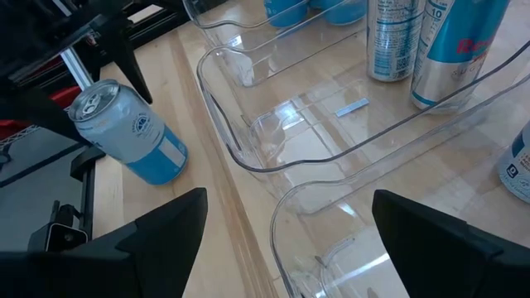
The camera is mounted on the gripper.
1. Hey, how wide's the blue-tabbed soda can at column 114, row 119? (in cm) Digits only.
6.3
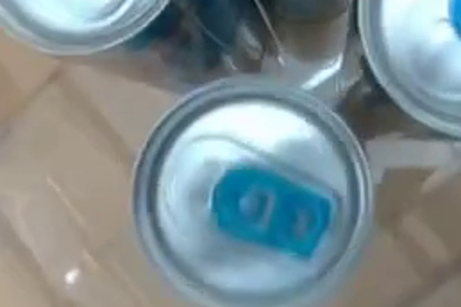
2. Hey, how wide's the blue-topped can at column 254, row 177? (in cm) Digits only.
6.1
